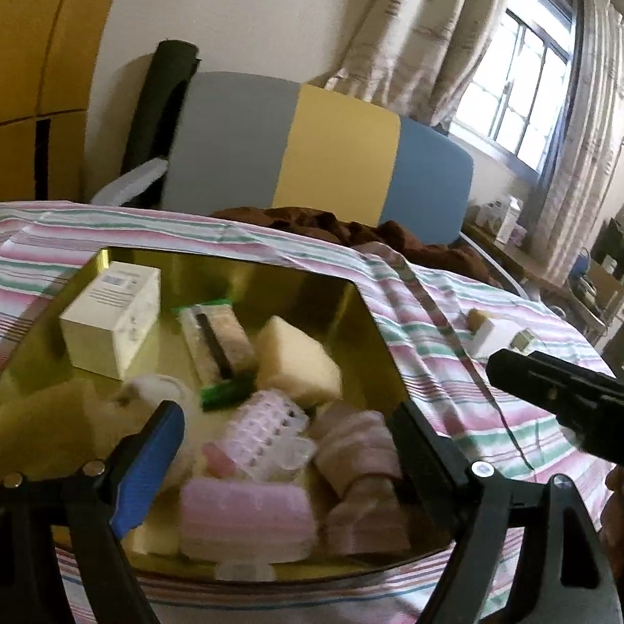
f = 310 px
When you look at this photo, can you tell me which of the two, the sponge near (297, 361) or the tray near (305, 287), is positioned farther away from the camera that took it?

It's the tray.

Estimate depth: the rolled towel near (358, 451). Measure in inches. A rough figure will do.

Looks like 7 inches.

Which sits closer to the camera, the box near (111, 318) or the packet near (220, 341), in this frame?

Going with the box.

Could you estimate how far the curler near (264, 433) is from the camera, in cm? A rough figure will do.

It's 18 centimeters away.

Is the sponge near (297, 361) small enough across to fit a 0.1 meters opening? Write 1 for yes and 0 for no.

1

